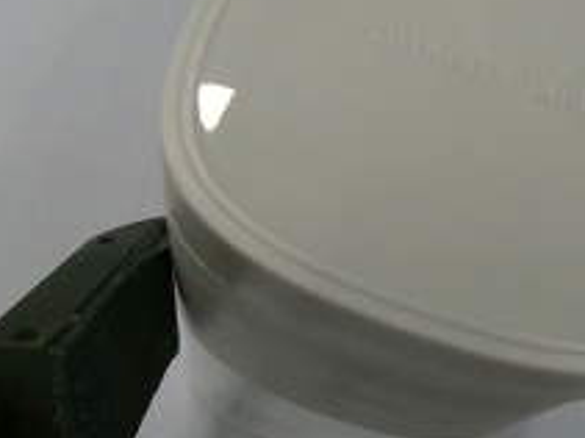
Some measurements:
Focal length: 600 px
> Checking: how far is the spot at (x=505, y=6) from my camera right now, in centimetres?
Roughly 7.9 cm.
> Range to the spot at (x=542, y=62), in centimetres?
The depth is 7.6 cm.
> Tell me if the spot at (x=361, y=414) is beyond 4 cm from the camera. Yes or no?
Yes.
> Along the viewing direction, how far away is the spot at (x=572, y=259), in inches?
It's about 2.6 in away.
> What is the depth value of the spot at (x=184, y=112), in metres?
0.071 m or so.
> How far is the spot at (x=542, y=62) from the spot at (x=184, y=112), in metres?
The distance is about 0.046 m.
